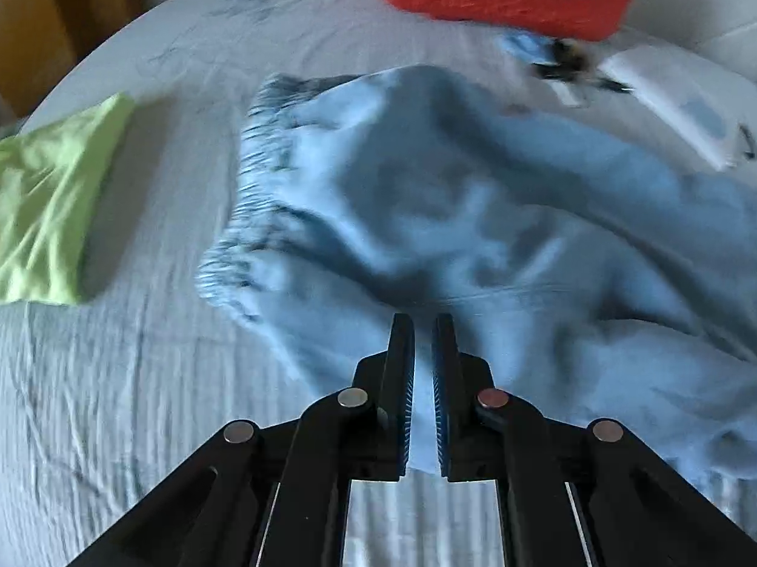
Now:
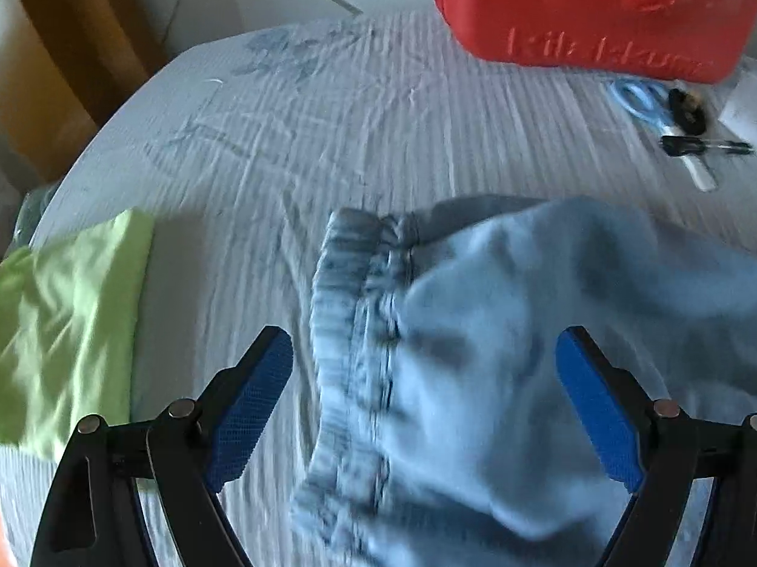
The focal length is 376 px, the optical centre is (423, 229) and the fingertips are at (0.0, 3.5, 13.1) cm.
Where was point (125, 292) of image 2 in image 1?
[105, 146]
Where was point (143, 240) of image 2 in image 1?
[125, 114]
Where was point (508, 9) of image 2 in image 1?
out of view
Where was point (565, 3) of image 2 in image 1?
out of view
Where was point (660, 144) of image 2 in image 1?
[532, 71]
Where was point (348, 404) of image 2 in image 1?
[258, 181]
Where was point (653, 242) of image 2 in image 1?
[500, 109]
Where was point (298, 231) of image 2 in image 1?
[242, 107]
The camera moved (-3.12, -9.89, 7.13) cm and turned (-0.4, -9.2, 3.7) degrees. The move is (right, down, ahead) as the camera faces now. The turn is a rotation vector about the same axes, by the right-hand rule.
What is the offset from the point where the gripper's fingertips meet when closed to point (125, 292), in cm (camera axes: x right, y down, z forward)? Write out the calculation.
Same point in image 1: (105, 146)
Lens distortion: too large to triangulate
Estimated depth ≈ 19.6 cm
Right of the camera ≈ -20.5 cm
Down from the camera ≈ 4.4 cm
Offset = (right, down, depth) - fingertips = (-20.5, 4.4, 19.6) - (0.0, 3.5, 13.1) = (-20.5, 0.9, 6.5) cm
If I closed now, would that point be between the fingertips? no
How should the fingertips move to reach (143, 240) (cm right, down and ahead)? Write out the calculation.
Same point in image 1: (125, 114)
Lens distortion: too large to triangulate
Estimated depth ≈ 22.0 cm
Right of the camera ≈ -20.6 cm
Down from the camera ≈ 0.8 cm
Offset = (right, down, depth) - fingertips = (-20.6, 0.8, 22.0) - (0.0, 3.5, 13.1) = (-20.6, -2.7, 8.9) cm
If I closed now, would that point be between the fingertips? no
